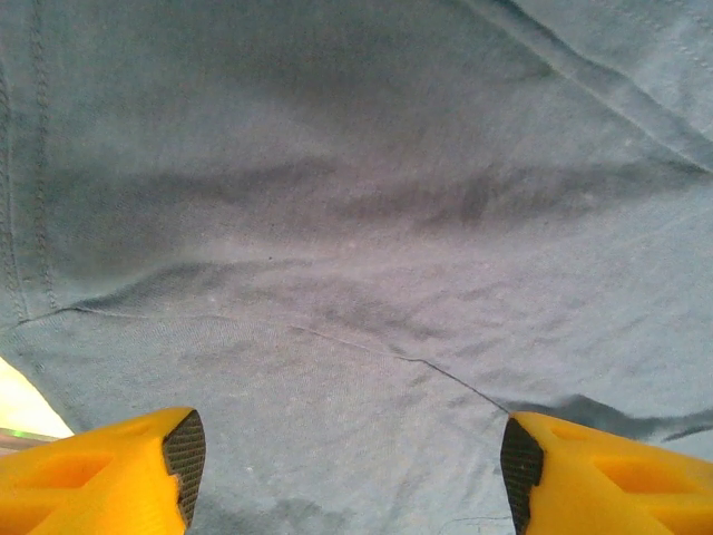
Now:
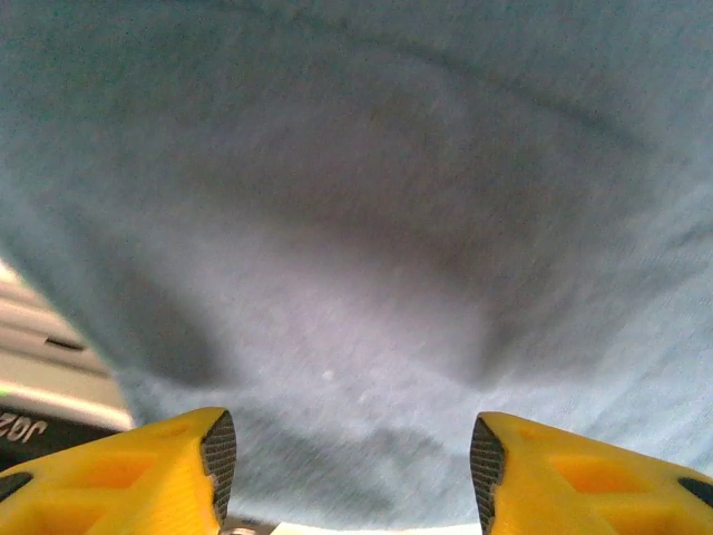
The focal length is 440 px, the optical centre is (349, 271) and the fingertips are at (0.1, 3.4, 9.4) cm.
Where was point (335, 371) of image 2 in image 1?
[254, 466]
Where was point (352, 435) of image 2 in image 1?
[264, 507]
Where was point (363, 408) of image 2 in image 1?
[271, 488]
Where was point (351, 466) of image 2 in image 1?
[264, 527]
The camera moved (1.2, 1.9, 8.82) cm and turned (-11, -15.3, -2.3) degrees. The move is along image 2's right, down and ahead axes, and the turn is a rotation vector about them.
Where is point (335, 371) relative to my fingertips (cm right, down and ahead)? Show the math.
Match in image 1: (254, 466)
Lens distortion: small
Corrected for the turn = (254, 466) rotated by (11, 15.3, 2.3) degrees = (370, 367)
Shift in x = 370 - 335 = 35 px
Pixels from centre = 370 - 349 = 21 px
Depth = (focal length × move right - pixels from centre × move ahead) / shift = (440 × 1.2 - 21 × 8.82) / 35 = (528 - 185.22) / 35 = 342.78 / 35 = 9.8 cm
Right of the camera = (x - centre x) × depth / focal length = (335 - 349) × 9.8 / 440 = -0.3 cm
Down from the camera = (y - centre y) × depth / focal length = (371 - 271) × 9.8 / 440 = 2.2 cm
Offset = (right, down, depth) - fingertips = (-0.3, 2.2, 9.8) - (0.1, 3.4, 9.4) = (-0.4, -1.2, 0.4) cm
Is that point where the fingertips would close? maybe
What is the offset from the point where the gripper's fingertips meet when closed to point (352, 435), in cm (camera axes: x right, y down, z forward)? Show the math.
Match in image 1: (264, 507)
Lens distortion: small, but there's too little parallax to triangulate reliably
Depth by eye ≈ 11.4 cm
Right of the camera = (x - centre x) × depth / focal length = (352 - 349) × 11.4 / 440 = 0.1 cm
Down from the camera = (y - centre y) × depth / focal length = (435 - 271) × 11.4 / 440 = 4.2 cm
Offset = (right, down, depth) - fingertips = (0.1, 4.2, 11.4) - (0.1, 3.4, 9.4) = (0.0, 0.8, 2.0) cm
Is that point where the fingertips would close? maybe
